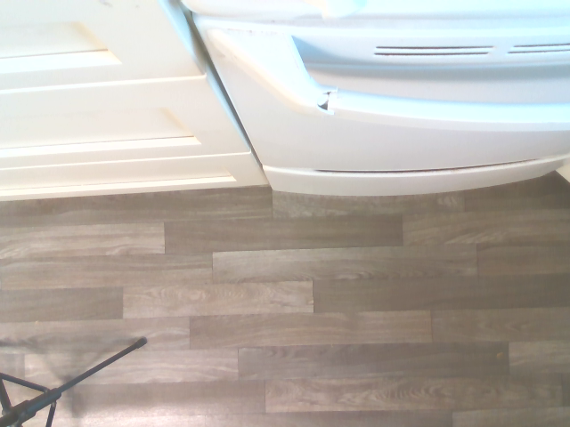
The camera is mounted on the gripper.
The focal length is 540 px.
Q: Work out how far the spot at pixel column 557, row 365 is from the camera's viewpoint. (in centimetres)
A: approx. 133.8 centimetres
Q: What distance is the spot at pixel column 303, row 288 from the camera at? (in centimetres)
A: approx. 138.6 centimetres
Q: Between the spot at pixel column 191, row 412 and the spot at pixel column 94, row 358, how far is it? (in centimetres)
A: approx. 28.5 centimetres
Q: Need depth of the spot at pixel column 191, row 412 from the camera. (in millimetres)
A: approx. 1376 millimetres
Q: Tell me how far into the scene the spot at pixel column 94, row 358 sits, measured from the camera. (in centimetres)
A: approx. 140.0 centimetres
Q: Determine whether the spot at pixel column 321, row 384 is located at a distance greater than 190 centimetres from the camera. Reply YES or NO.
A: NO
